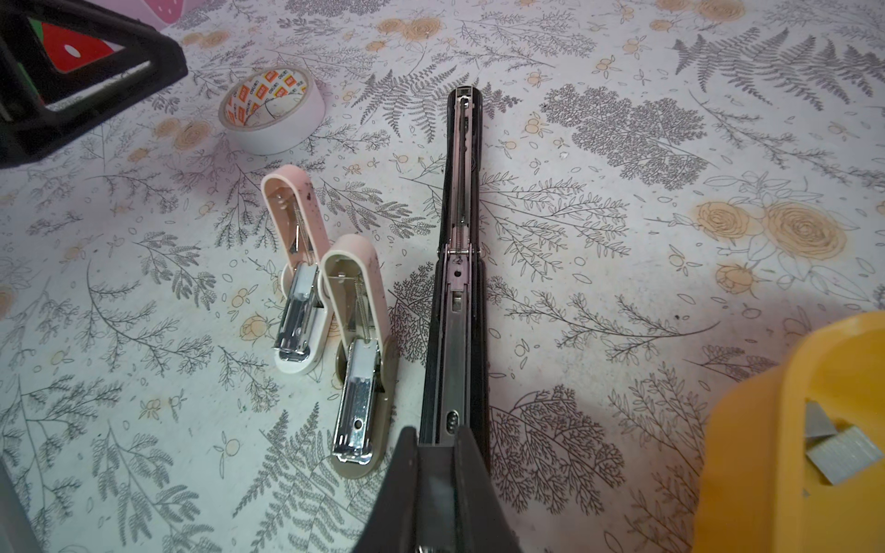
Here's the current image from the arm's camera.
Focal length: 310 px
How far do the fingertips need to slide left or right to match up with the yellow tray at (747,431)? Probably 11.3 centimetres to the right.
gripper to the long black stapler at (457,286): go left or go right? From what I can see, right.
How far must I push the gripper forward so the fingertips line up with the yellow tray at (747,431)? 1.2 centimetres forward.
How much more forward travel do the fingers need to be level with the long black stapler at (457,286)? Still 8.5 centimetres.
